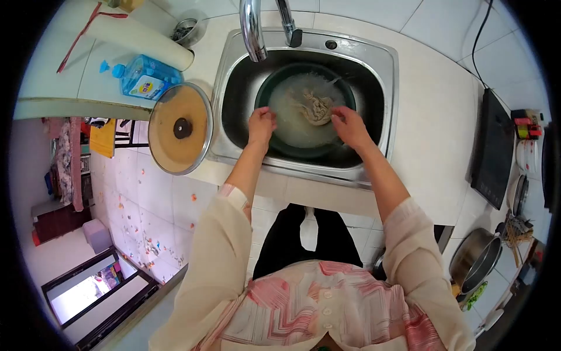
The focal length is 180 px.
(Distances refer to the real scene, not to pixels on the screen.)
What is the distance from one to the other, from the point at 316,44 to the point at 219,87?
11.41 inches

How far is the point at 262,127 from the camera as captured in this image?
0.39 meters

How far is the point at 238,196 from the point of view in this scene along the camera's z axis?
0.31 m

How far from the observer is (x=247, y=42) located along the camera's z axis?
6.53 inches

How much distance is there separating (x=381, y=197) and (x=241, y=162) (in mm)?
285

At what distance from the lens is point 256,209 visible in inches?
44.37

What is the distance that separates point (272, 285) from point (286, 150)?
37.4cm

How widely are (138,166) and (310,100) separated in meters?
2.01

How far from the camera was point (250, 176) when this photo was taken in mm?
351

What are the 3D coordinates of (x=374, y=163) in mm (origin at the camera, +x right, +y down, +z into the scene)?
(177, -8, 319)

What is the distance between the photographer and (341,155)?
54.4 cm

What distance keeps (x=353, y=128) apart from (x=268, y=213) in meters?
0.92

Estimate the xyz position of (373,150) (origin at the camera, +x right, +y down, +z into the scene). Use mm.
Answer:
(180, -35, 326)

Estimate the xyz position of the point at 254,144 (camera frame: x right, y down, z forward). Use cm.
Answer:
(-6.0, -4.9, 37.1)

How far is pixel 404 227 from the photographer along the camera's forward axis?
247 mm

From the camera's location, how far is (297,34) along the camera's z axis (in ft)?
0.99

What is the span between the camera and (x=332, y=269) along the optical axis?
263 millimetres
